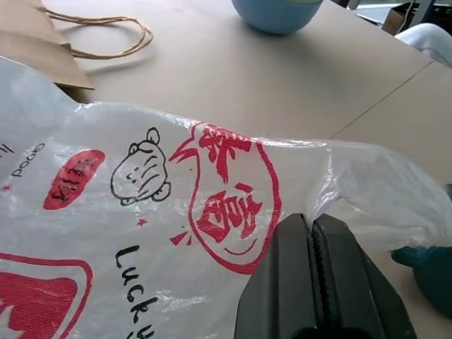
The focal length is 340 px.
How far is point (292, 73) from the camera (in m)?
0.38
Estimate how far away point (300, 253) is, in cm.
7.4
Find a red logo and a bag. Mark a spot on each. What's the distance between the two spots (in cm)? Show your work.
Red logo: pixel (233, 162), depth ≈ 14.4 cm
Bag: pixel (140, 213), depth ≈ 14.6 cm
Gap in the image plane ≈ 4.6 cm
Depth gap = 14.6 − 14.4 = 0.2 cm
Total distance = √(gap in the image plane² + depth gap²) = √(4.6² + 0.2²) = 4.6 cm
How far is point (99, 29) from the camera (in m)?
0.33
